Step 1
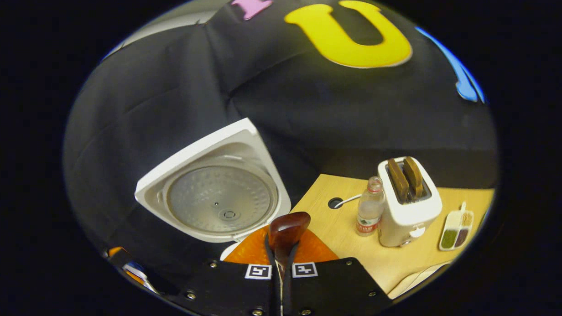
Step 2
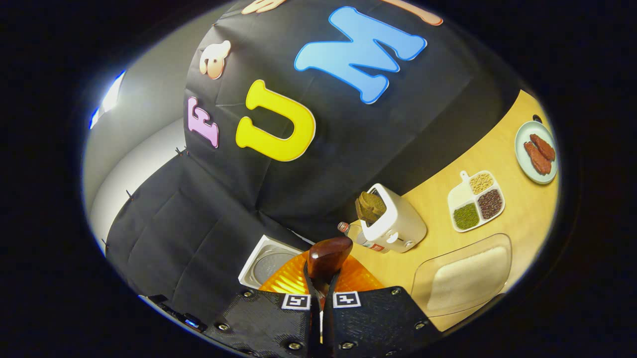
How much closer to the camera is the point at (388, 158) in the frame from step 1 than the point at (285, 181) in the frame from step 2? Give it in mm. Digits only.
309
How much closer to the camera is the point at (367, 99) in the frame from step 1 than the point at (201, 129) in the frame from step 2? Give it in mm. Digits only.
303
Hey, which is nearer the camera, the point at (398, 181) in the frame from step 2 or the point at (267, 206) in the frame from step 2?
point at (398, 181) in the frame from step 2
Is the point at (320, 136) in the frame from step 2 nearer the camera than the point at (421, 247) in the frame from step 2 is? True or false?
False.
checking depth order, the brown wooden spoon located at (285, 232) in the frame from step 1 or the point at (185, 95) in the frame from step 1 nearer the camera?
brown wooden spoon located at (285, 232) in the frame from step 1
